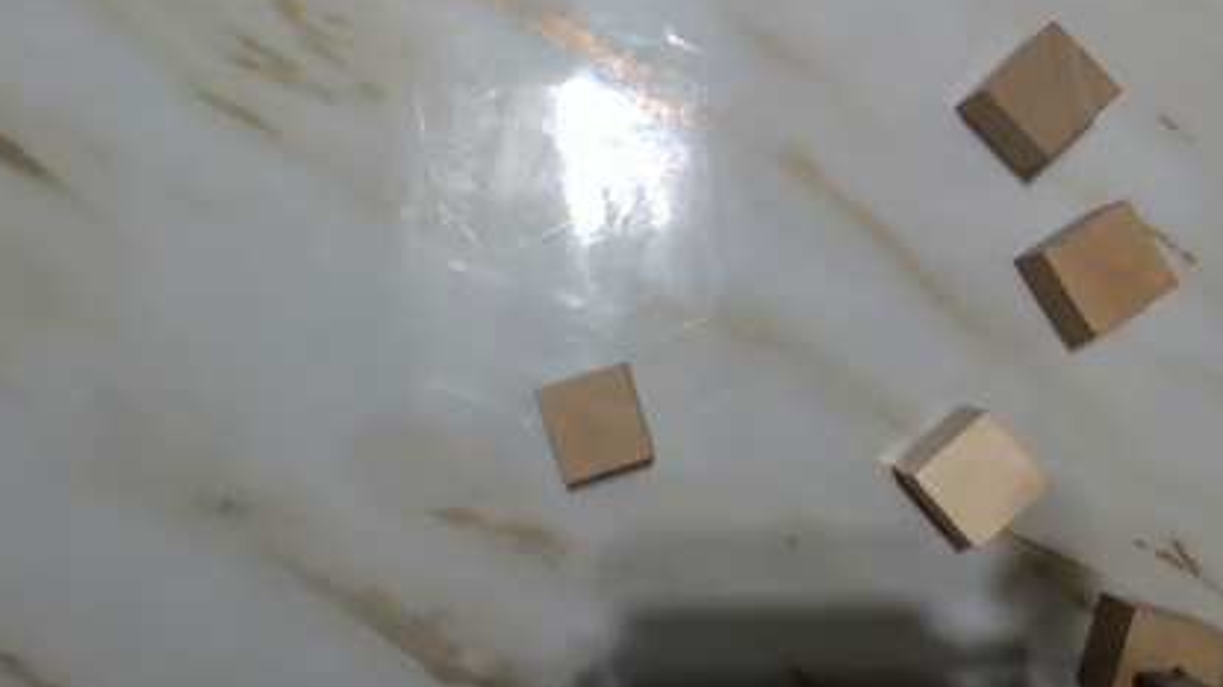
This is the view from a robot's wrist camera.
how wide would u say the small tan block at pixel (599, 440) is 2.8 centimetres
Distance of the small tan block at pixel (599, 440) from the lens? 39.6 centimetres
